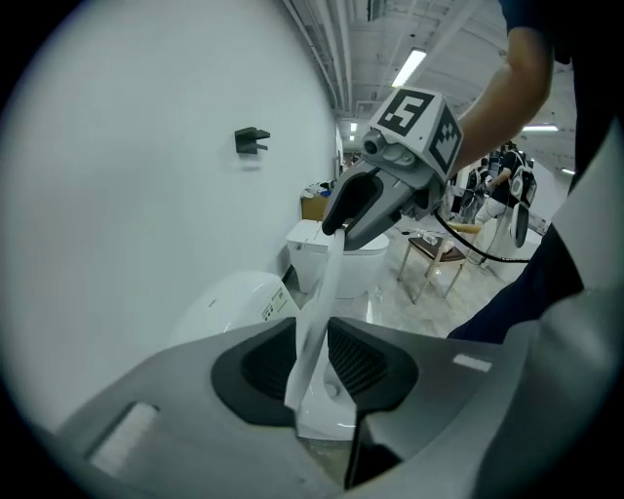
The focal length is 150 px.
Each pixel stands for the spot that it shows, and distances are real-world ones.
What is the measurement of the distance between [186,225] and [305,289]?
0.955m

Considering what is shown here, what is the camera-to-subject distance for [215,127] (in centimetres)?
42.7

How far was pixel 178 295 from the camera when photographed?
384mm

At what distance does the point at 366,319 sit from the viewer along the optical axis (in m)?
0.925

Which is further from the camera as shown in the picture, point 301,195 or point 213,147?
point 301,195

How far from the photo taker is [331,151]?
317.1 cm

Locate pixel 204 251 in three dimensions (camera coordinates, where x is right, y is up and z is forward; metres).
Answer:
(-0.406, -0.019, 0.491)

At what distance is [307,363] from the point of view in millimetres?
103

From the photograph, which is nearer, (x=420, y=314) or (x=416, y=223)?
(x=420, y=314)

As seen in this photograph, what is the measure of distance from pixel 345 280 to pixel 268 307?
720 mm

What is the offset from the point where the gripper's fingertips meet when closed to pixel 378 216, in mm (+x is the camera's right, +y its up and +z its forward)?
(63, 85, 33)

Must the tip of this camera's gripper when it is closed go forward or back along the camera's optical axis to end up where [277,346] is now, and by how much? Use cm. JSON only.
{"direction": "back", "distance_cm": 2.5}

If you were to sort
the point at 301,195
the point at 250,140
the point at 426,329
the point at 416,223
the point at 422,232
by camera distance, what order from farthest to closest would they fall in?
the point at 416,223, the point at 301,195, the point at 422,232, the point at 426,329, the point at 250,140

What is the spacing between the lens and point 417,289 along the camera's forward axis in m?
1.103

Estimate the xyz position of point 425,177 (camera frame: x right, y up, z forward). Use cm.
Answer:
(10.9, 6.6, 11.1)

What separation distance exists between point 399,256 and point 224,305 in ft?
5.870

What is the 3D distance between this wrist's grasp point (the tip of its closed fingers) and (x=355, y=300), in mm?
1088

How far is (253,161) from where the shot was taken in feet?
2.320

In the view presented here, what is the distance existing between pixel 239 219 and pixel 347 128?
5.535 m

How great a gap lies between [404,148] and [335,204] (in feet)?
0.332

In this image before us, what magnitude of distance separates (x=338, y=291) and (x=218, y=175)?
1041 millimetres

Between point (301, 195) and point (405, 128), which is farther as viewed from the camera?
point (301, 195)

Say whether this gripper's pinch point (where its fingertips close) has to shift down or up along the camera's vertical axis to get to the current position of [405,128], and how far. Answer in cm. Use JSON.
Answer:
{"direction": "up", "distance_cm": 16.7}

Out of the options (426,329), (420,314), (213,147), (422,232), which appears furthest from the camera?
(422,232)

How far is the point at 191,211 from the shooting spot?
1.375 feet

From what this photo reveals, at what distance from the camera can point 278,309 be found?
43.8 cm

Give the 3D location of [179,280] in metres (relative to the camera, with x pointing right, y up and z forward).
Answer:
(-0.439, -0.112, 0.391)
